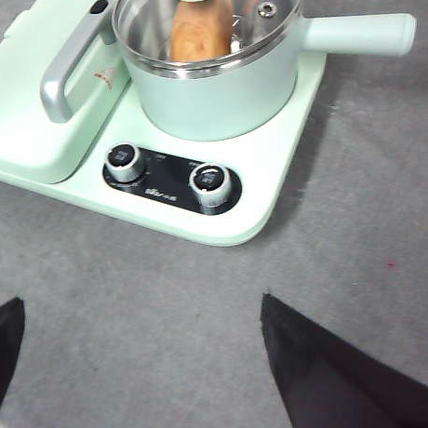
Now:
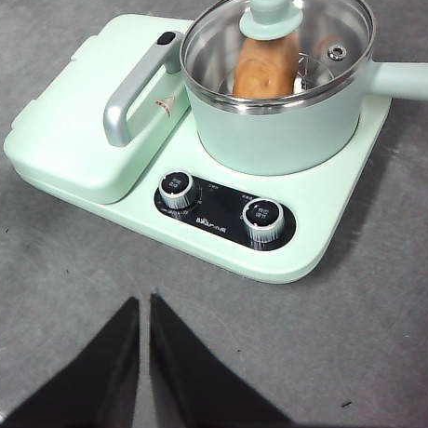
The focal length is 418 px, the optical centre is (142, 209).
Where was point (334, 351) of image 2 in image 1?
[287, 305]
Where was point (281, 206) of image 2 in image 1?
[227, 169]
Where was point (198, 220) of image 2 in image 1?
[148, 190]
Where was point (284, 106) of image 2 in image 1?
[221, 67]
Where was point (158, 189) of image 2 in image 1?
[105, 163]
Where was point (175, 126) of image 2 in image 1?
[118, 97]
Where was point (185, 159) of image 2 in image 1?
[130, 131]
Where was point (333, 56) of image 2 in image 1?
[263, 13]
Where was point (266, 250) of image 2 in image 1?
[216, 214]
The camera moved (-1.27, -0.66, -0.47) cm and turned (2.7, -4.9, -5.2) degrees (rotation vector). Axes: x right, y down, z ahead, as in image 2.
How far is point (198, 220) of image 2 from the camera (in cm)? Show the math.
Match in image 1: (148, 190)
Lens distortion: small
Without the rotation = (148, 190) rotated by (-2.7, 4.9, 5.2) degrees = (185, 212)
Parallax in x = 185 - 198 = -13 px
Pixels from centre = 185 - 142 = 43 px
Depth = (focal length * move right - pixels from centre * move ahead) / parallax = (418 * (-1.27) - 43 * (-0.47)) / (-13) = (-530.86 - (-20.21)) / (-13) = -510.65 / (-13) = 39.3 cm
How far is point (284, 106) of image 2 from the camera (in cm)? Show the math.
Match in image 1: (221, 67)
Lens distortion: small
Without the rotation = (221, 67) rotated by (-2.7, 4.9, 5.2) degrees = (269, 95)
Parallax in x = 269 - 284 = -15 px
Pixels from centre = 269 - 142 = 127 px
Depth = (focal length * move right - pixels from centre * move ahead) / parallax = (418 * (-1.27) - 127 * (-0.47)) / (-15) = (-530.86 - (-59.69)) / (-15) = -471.17 / (-15) = 31.4 cm
